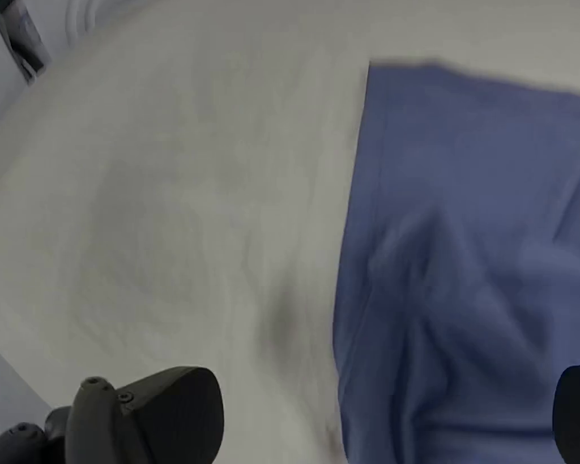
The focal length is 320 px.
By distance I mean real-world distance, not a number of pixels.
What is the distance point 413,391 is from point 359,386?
29mm

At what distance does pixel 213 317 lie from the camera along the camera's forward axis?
7.86 inches

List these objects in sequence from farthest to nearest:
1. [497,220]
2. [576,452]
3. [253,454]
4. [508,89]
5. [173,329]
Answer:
[508,89] > [173,329] > [497,220] > [253,454] > [576,452]

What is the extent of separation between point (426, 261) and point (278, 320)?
0.310 feet

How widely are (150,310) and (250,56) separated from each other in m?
0.293

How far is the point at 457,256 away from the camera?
16.9cm

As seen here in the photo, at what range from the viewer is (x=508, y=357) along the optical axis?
136 millimetres

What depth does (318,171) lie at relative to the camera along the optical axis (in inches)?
9.18

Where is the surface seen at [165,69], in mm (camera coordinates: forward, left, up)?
(396, 186, 213)

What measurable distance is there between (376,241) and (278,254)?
0.208 ft

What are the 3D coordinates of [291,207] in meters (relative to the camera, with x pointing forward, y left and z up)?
(0.224, -0.001, 0.017)

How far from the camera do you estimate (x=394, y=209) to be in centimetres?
19.9

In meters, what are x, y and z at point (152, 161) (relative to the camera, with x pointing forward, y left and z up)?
(0.295, 0.136, 0.064)

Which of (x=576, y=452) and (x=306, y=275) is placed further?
(x=306, y=275)

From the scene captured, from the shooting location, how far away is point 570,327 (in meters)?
0.130

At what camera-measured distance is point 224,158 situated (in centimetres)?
26.7

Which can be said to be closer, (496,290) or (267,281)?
(496,290)

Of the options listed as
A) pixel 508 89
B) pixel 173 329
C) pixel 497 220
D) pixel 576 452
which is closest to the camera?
pixel 576 452

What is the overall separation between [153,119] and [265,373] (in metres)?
0.292

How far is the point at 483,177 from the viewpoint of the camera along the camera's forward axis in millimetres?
193

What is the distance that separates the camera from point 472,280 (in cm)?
15.9

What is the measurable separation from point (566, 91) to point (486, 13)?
18.8cm

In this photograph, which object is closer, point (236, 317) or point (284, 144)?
point (236, 317)
